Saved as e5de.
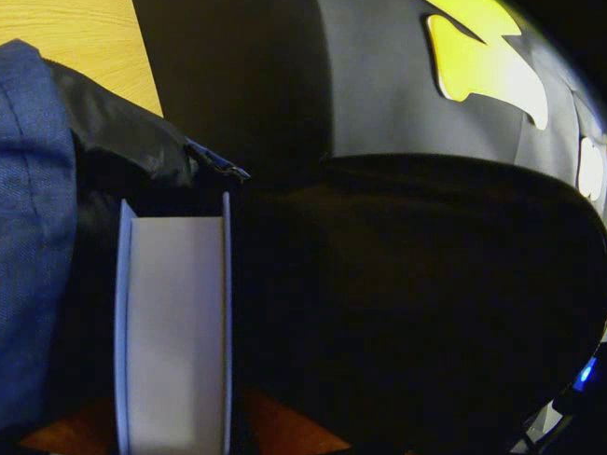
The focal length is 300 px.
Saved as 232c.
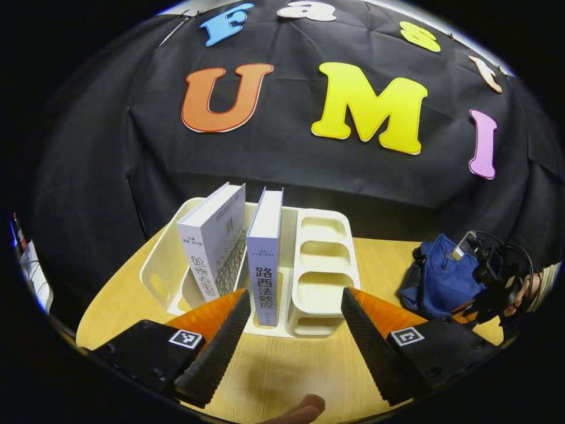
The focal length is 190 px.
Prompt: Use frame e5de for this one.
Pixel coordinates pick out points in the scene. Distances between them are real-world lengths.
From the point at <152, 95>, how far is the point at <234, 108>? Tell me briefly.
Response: Looks like 79 mm.

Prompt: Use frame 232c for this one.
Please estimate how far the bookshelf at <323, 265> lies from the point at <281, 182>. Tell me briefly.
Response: Around 319 mm, point to point.

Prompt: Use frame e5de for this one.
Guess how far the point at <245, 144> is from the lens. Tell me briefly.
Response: 288 mm or so.

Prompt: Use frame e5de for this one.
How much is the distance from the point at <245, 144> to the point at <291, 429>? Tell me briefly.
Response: ~277 mm

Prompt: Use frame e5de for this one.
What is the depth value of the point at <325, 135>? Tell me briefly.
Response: 291 mm, roughly.

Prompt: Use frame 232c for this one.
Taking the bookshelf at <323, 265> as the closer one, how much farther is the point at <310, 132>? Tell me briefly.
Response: That's about 195 mm.

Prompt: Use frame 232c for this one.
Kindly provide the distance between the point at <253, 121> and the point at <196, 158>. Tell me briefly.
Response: Somewhere around 210 mm.

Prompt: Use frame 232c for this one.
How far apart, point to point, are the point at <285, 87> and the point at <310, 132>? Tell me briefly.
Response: Approximately 169 mm.

